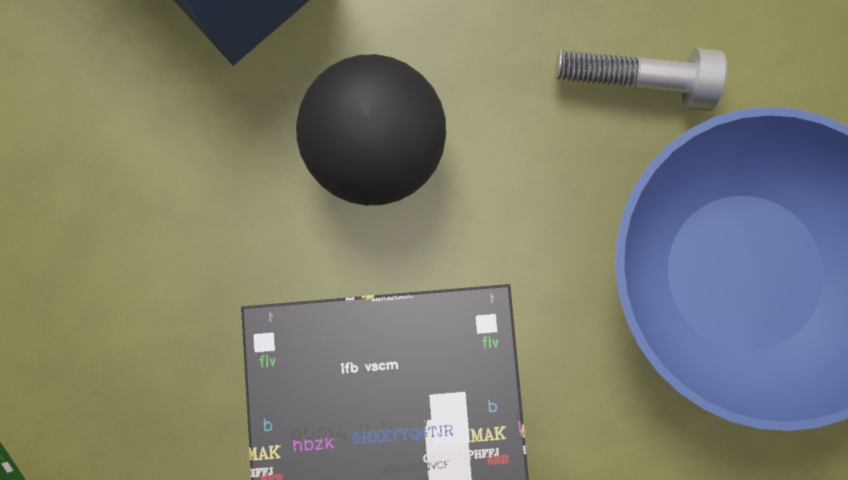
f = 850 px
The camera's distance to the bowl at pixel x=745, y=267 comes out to 32.5 centimetres.
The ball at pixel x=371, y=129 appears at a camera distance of 28.1 centimetres.
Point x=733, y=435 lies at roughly 32.2 centimetres from the camera.
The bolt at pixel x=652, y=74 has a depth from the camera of 32.0 centimetres.
